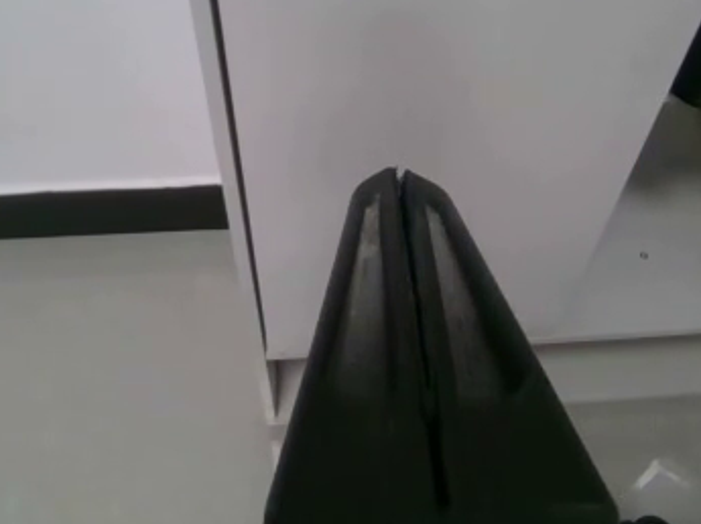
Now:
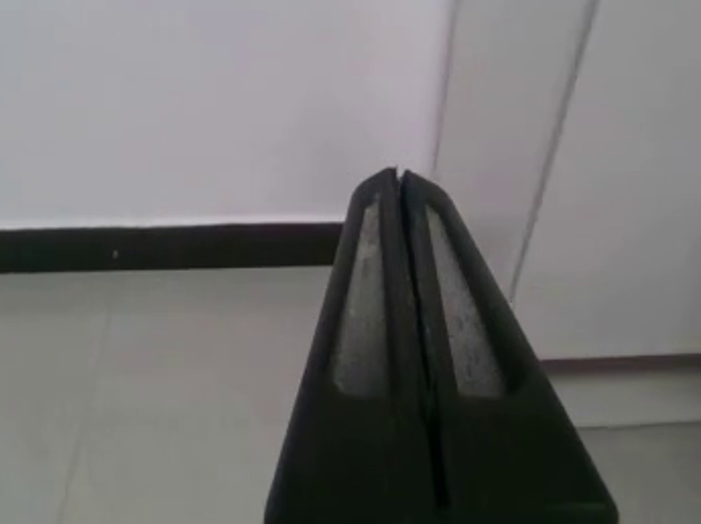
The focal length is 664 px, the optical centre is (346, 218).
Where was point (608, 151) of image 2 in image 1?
[285, 138]
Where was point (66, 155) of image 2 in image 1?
out of view
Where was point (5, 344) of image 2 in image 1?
out of view
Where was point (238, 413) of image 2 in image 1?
[26, 398]
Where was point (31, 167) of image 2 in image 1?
out of view
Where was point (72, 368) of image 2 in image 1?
out of view
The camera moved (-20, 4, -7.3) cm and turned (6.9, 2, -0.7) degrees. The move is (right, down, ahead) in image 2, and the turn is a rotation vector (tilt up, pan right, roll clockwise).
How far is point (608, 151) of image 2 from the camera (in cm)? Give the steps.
Same point in image 1: (285, 138)
Lens distortion: small
Without the rotation = (285, 138) rotated by (-6.9, -2, 0.7) degrees = (263, 217)
Shift in x = 263 - 608 = -345 px
Pixels from centre = 263 - 346 = -83 px
Depth = (focal length × move right - pixels from centre × move ahead) / shift = (664 × (-20) - (-83) × (-7.3)) / (-345) = (-13280 - 605.9) / (-345) = -13885.9 / (-345) = 40.2 cm
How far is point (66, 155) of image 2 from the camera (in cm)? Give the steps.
Same point in image 1: out of view, so can't triangulate
Depth by eye ≈ 61.8 cm
